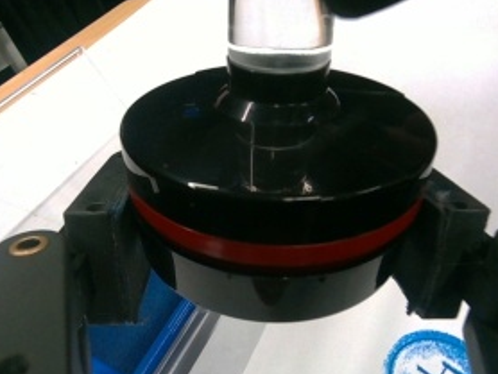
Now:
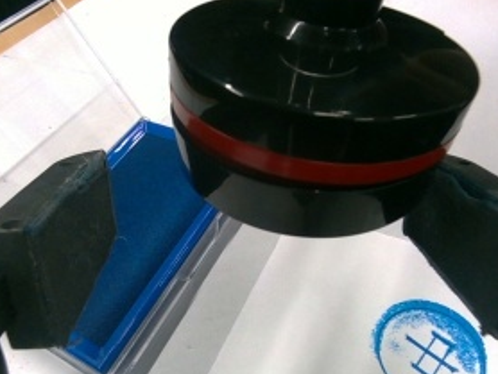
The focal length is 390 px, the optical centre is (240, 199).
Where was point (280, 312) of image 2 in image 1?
[295, 342]
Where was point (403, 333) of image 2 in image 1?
[415, 364]
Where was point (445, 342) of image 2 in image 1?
[455, 373]
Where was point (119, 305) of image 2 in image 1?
[144, 337]
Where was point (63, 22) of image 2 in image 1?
[85, 63]
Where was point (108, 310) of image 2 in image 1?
[134, 342]
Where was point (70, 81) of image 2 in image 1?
[94, 117]
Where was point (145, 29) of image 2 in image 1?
[163, 64]
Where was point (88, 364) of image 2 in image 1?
out of view
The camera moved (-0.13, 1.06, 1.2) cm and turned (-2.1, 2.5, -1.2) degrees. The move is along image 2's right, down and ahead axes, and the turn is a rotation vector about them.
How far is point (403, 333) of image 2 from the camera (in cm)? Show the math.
In image 1: (415, 364)
Lens distortion: small
With the camera's turn undone = (415, 364) rotated by (2.1, -2.5, 1.2) degrees = (389, 348)
Shift in y = 348 − 333 = 15 px
Pixels from centre = 348 − 199 = 149 px
Depth = (focal length × move down − pixels from centre × move ahead) / shift = (390 × 1.06 − 149 × 1.2) / 15 = (413.4 − 178.8) / 15 = 234.6 / 15 = 15.6 cm
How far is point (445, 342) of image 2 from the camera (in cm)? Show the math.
In image 1: (455, 373)
Lens distortion: small
With the camera's turn undone = (455, 373) rotated by (2.1, -2.5, 1.2) degrees = (427, 357)
Shift in x = 427 − 445 = -18 px
Pixels from centre = 427 − 240 = 187 px
Depth = (focal length × move right − pixels from centre × move ahead) / shift = (390 × (-0.13) − 187 × 1.2) / (-18) = (-50.7 − 224.4) / (-18) = -275.1 / (-18) = 15.3 cm
